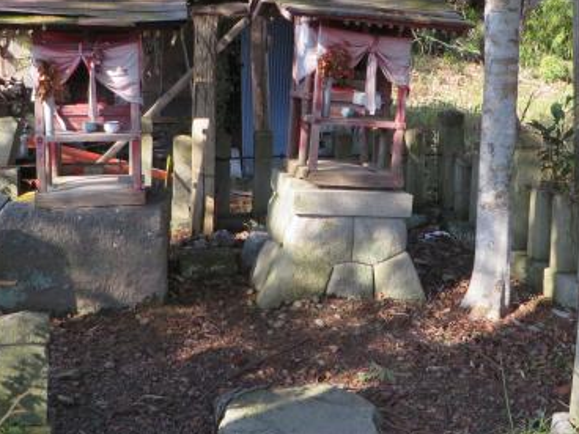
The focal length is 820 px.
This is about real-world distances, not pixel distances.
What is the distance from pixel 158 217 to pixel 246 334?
119 centimetres

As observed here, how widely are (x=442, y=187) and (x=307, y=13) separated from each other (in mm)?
3118

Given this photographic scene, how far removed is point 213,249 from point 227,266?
19 cm

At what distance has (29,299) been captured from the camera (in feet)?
20.1

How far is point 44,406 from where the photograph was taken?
3212 mm

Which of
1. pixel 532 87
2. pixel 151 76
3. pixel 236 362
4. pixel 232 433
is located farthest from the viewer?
pixel 532 87

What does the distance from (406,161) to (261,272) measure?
2.63 metres

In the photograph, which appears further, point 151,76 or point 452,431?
point 151,76

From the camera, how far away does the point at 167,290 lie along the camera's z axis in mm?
6373

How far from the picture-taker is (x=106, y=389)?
475 cm

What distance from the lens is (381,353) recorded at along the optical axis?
16.8 ft

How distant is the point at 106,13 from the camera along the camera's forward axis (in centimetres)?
571

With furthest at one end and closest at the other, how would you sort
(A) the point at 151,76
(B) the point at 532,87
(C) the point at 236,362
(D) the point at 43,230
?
(B) the point at 532,87, (A) the point at 151,76, (D) the point at 43,230, (C) the point at 236,362

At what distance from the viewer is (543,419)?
3904 millimetres

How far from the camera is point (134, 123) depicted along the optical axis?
6.18m

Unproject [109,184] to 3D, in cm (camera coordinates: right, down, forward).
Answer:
(-141, -26, 648)

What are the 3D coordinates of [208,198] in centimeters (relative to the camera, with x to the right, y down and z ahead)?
(-75, -17, 769)

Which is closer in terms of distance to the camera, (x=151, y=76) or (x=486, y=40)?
(x=486, y=40)

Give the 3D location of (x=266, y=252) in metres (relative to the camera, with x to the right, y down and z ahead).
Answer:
(-0.18, 0.27, 6.52)

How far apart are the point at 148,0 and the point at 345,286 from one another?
2.57 m

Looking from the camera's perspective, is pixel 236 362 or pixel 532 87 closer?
pixel 236 362

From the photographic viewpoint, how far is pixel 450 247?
7438 millimetres

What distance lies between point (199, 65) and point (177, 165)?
1.71 metres
